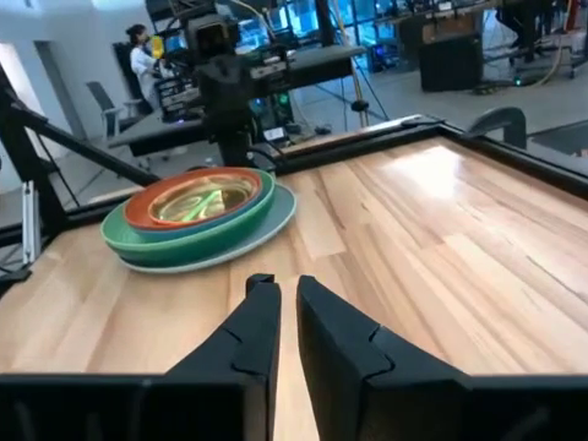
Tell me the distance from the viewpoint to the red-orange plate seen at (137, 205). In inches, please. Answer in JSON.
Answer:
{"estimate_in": 21.3}
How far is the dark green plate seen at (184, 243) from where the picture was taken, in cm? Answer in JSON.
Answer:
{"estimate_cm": 44.7}
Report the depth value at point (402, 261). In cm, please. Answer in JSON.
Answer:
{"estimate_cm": 40.5}
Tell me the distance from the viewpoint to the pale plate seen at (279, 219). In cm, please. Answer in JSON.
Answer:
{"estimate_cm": 50.9}
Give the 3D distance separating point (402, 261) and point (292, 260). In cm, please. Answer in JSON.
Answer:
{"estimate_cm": 11.7}
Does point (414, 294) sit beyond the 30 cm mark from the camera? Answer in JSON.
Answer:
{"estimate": true}
